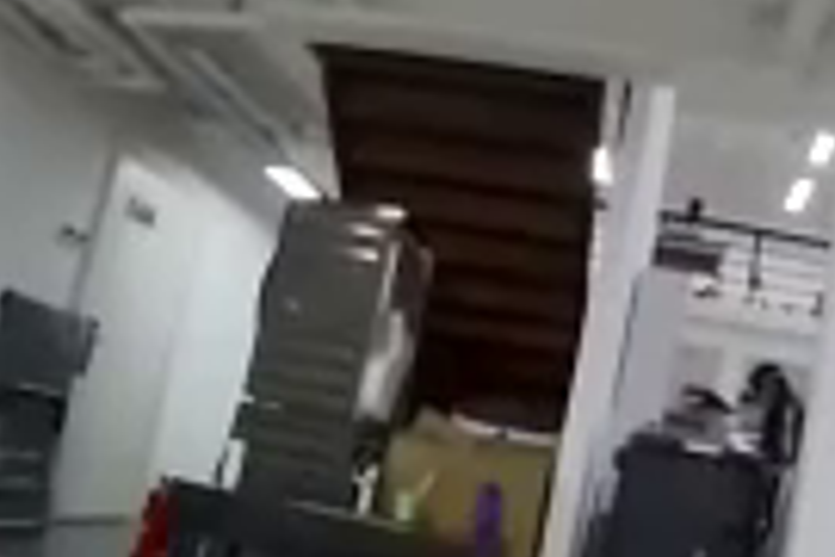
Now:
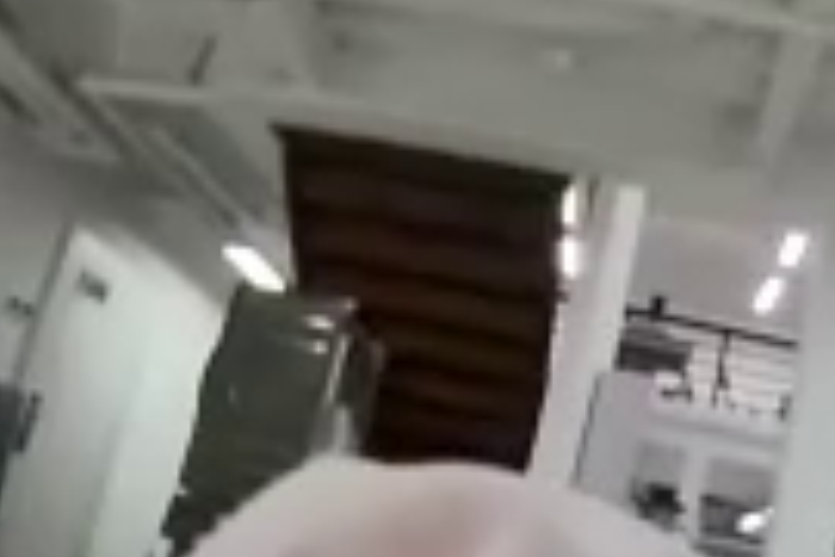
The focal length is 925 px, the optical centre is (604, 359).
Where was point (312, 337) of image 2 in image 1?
[363, 246]
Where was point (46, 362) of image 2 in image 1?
[101, 286]
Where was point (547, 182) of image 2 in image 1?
[583, 87]
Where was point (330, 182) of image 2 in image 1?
[371, 97]
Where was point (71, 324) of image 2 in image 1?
[122, 249]
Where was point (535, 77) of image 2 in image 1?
out of view
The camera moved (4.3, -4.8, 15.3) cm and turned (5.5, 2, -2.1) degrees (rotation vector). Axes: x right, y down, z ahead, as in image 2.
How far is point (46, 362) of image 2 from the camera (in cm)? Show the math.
Same point in image 1: (101, 286)
Lens distortion: too large to triangulate
Estimated depth ≈ 440.2 cm
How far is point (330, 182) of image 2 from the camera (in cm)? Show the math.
Same point in image 1: (371, 97)
Lens distortion: too large to triangulate
Estimated depth ≈ 389.4 cm
